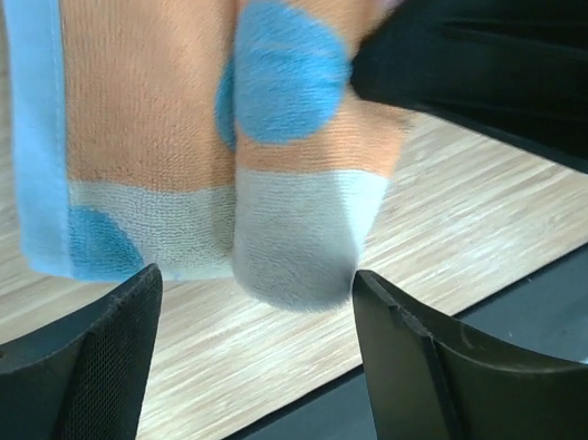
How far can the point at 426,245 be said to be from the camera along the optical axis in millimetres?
227

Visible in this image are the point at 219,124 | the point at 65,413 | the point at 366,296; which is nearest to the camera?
the point at 65,413

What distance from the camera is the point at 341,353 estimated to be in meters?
0.23

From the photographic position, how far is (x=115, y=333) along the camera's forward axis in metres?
0.10

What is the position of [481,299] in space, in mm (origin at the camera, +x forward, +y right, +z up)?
(263, 110, -47)

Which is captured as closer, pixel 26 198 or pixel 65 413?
pixel 65 413

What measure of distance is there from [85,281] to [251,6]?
109mm

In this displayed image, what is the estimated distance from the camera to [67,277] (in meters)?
0.16

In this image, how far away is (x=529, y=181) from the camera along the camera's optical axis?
237mm

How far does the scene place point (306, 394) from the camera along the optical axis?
0.24m

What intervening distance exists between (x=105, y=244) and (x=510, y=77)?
0.440 ft

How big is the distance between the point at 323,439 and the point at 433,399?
0.644ft

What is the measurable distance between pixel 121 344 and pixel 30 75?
0.09 meters

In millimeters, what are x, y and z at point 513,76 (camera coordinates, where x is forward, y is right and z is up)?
(111, 55, 36)

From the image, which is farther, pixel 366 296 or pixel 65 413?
pixel 366 296

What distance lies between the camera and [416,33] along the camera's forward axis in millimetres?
121

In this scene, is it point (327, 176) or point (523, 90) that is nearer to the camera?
point (523, 90)

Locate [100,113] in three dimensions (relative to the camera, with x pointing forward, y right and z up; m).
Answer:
(0.139, -0.063, 0.035)

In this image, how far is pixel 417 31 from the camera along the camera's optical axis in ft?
0.40

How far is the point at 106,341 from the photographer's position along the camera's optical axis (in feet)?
0.30

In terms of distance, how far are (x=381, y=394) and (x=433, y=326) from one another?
1.34 inches

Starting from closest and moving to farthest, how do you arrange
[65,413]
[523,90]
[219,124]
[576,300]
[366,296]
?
[65,413] → [523,90] → [366,296] → [219,124] → [576,300]

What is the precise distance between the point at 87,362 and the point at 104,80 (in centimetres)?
9.2
